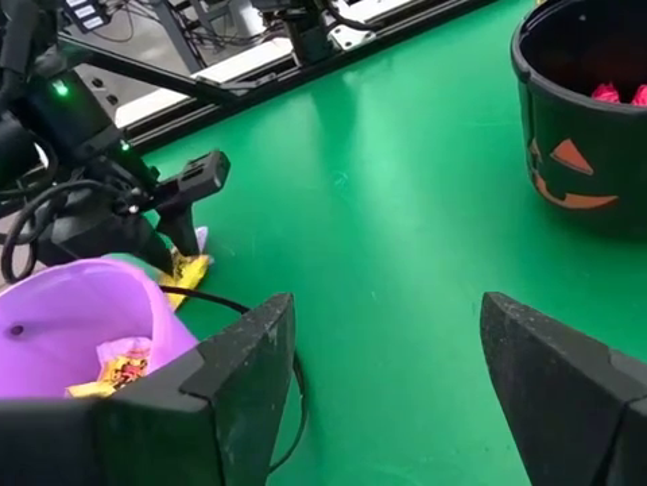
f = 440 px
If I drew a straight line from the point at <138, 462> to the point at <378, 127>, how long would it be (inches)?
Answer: 19.5 in.
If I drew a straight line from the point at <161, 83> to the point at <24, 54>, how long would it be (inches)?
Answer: 11.6 in.
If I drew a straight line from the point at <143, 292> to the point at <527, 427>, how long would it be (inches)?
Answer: 10.1 in.
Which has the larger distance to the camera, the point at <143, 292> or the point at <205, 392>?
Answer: The point at <143, 292>.
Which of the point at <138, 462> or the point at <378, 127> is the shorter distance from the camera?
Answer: The point at <138, 462>.
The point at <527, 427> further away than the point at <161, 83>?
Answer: No.
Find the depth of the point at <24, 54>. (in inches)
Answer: 11.4 in.
